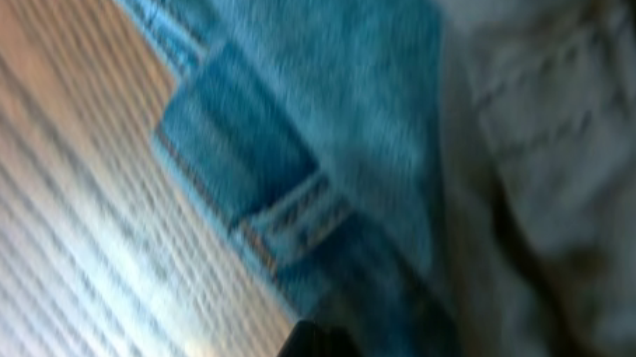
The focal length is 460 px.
Of pixel (48, 350) and pixel (385, 66), the one nearer the lens is pixel (385, 66).
The picture puts pixel (144, 298) at a depth of 136mm.
From where the picture was taken, pixel (156, 105) is about 125mm away.
The vector from pixel (144, 298) to pixel (136, 175) has a length of 38mm.
Relative to the camera, pixel (412, 114) sits at a depth of 110mm.
The camera's distance to pixel (167, 172) comes out to 128mm.
Measured point to point, pixel (167, 172) and pixel (385, 66) are 67mm apart.
From the viewpoint of this photo, pixel (136, 175) is 129mm away.
